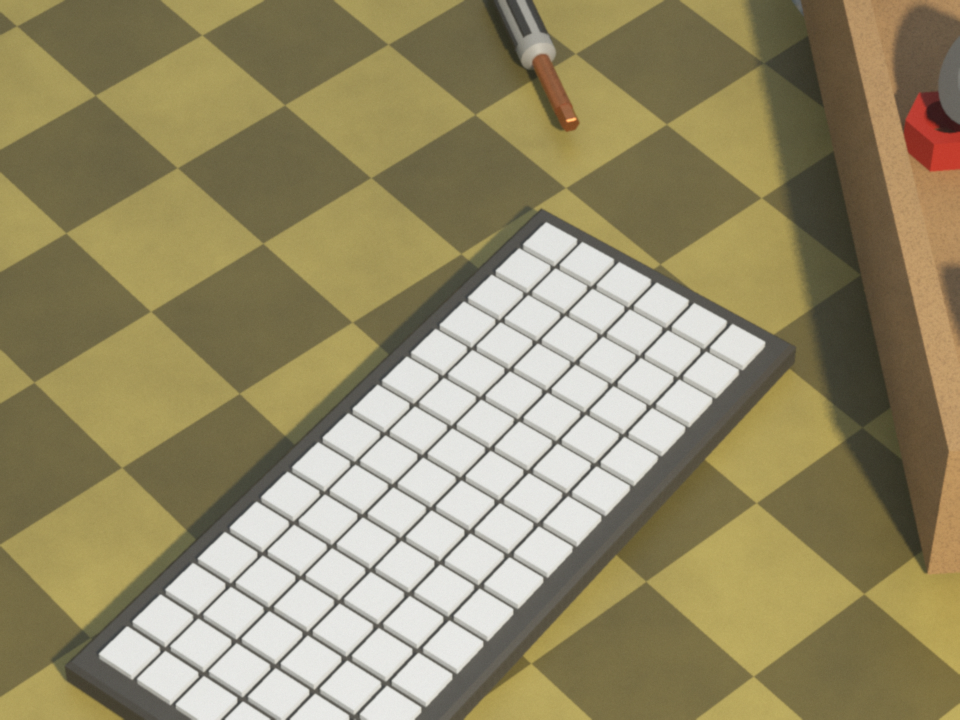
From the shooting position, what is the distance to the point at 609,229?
1.38m

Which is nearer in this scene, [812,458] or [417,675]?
[417,675]

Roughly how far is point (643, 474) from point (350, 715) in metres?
0.16

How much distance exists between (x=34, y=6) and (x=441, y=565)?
1.254ft

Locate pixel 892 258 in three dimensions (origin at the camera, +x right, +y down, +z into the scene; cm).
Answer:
(16.5, -4.1, 128.5)

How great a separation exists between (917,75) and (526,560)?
1.092 ft

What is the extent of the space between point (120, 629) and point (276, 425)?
0.413 feet

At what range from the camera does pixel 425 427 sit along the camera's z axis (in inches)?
50.48

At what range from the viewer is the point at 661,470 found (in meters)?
1.27

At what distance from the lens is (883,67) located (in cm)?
133.2

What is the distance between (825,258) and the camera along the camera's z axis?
136.7 cm

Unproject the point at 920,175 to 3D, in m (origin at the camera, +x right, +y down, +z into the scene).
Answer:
(0.190, -0.080, 1.392)

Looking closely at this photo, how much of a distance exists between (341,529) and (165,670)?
3.65 inches

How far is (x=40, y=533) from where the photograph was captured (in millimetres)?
1268

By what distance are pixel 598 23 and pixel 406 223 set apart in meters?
0.15

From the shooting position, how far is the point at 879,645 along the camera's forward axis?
4.045 ft

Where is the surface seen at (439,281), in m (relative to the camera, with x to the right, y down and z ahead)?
(-0.017, -0.033, 1.358)

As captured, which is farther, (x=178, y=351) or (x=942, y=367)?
(x=178, y=351)

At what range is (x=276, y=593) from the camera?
1.23m

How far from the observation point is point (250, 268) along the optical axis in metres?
1.36

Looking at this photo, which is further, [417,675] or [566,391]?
[566,391]
